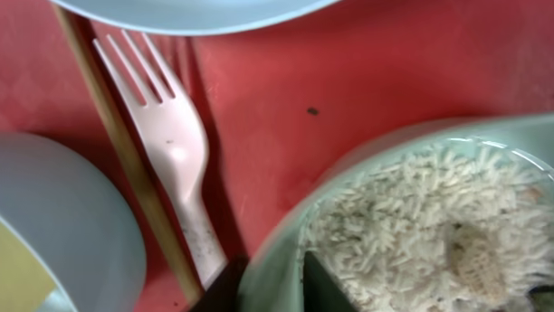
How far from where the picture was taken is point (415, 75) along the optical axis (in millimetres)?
89

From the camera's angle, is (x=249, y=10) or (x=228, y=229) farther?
(x=228, y=229)

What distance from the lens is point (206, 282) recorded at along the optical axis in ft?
0.409

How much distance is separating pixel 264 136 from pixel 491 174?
0.071 metres

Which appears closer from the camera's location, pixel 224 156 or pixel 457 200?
pixel 457 200

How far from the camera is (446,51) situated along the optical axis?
8.5 cm

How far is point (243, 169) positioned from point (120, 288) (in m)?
0.064

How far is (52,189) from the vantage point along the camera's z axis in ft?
0.315

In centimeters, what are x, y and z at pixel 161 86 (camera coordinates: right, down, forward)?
(-3.9, -2.4, 9.9)

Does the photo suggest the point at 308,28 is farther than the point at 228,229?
No

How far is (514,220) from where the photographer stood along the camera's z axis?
0.088 metres

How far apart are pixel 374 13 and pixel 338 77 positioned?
20 millimetres

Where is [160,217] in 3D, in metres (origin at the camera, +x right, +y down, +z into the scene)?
(-0.047, 0.025, 0.119)

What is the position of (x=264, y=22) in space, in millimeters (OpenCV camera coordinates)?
(-3, -35, 77)

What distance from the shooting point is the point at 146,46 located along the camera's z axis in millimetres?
100

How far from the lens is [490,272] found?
9.0 centimetres

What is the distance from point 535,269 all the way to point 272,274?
80mm

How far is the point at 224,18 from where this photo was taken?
0.272 ft

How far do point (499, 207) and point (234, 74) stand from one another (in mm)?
92

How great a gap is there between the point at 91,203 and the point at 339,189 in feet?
0.291

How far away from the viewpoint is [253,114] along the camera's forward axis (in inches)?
4.02
